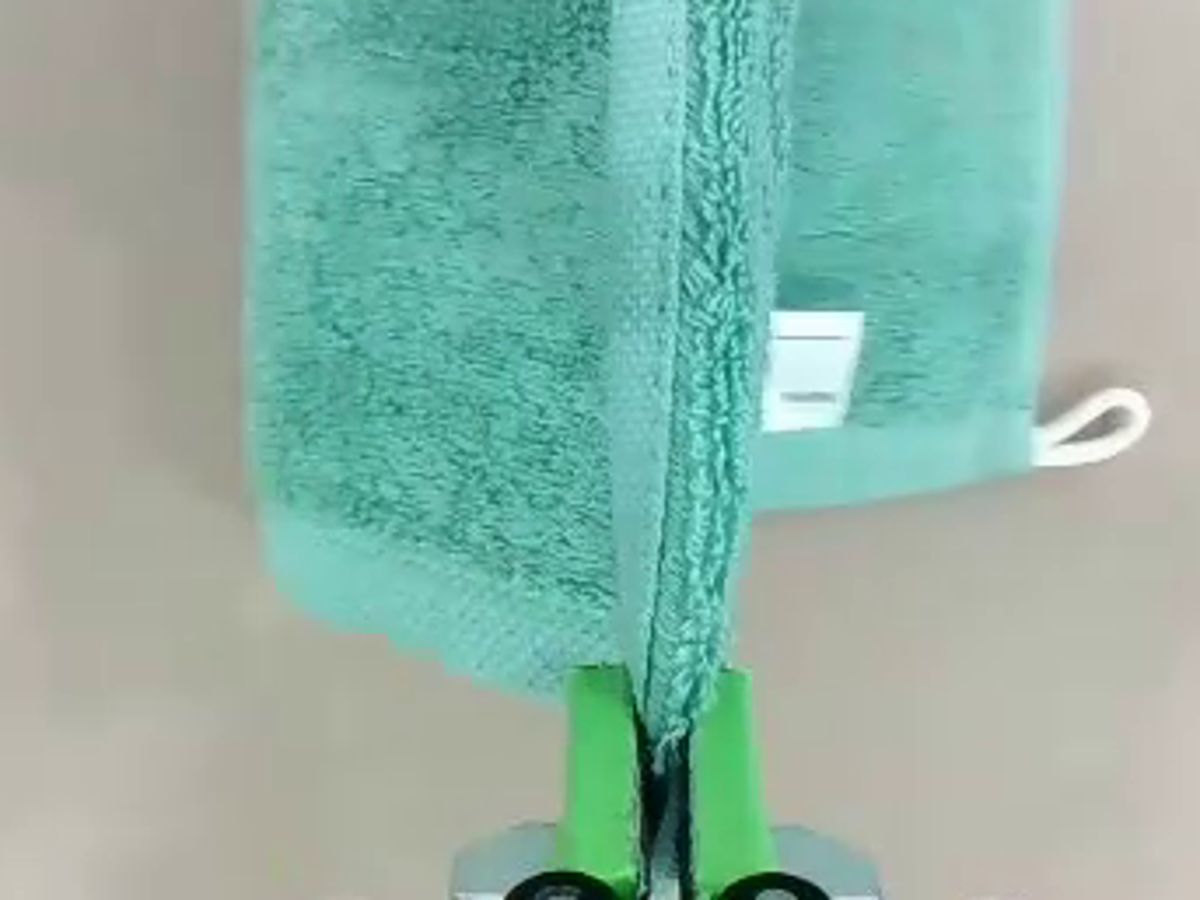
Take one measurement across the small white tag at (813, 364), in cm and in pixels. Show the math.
Physical size ≈ 2.6 cm
Edges: (813, 313), (813, 428)
Size in pixels = 428 − 313 = 115 px
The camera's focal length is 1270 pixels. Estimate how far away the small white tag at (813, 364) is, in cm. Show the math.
Distance from the camera = focal length × physical size ÷ size in pixels = 1270 × 2.6 ÷ 115 = 28.7 cm
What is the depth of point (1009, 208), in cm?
28.3
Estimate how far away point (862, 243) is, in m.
0.275
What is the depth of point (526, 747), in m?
0.290
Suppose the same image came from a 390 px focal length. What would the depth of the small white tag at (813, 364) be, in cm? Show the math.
Distance from the camera = focal length × physical size ÷ size in pixels = 390 × 2.6 ÷ 115 = 8.8 cm
